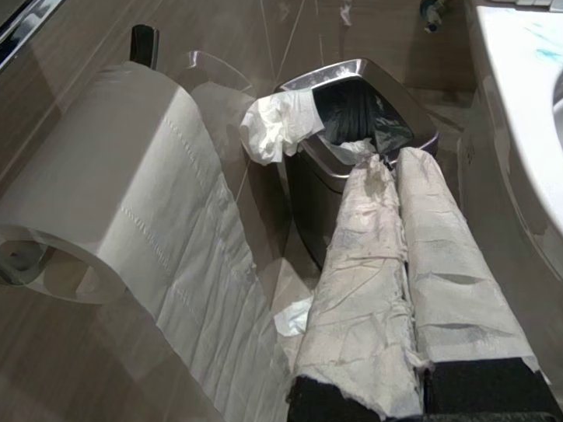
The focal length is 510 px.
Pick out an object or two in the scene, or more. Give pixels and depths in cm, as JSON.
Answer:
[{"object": "paper roll", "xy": [112, 181], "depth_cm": 23.0}, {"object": "steel waste bin", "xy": [351, 134], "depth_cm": 85.0}]

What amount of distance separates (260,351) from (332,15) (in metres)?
0.856

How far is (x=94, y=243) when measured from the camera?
214 millimetres

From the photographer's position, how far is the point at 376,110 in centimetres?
77.6

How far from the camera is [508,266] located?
2.448 feet

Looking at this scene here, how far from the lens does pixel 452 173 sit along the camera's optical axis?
103.7 cm

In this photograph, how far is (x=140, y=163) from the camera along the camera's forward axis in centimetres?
24.2

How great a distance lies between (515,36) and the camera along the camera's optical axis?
22.87 inches

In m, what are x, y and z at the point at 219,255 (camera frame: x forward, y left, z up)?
(0.341, 0.040, -0.029)

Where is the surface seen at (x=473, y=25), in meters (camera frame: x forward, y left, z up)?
(0.635, -0.249, 0.244)

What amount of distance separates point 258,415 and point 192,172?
0.890ft

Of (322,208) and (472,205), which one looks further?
(472,205)

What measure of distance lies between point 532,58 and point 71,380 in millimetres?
551

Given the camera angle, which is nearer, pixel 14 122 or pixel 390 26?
pixel 14 122

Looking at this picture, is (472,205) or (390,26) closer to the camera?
(472,205)

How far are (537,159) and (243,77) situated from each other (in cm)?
37.6

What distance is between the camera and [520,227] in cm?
50.7

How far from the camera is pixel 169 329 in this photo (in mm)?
275
